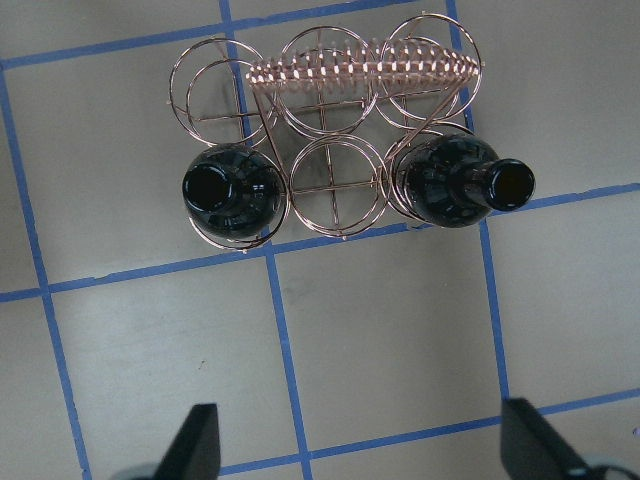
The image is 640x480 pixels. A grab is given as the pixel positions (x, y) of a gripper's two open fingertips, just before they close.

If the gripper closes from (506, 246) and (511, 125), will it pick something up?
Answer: Yes

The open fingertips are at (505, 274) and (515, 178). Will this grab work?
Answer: No

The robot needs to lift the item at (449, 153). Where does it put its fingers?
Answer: [[489, 234], [491, 137]]

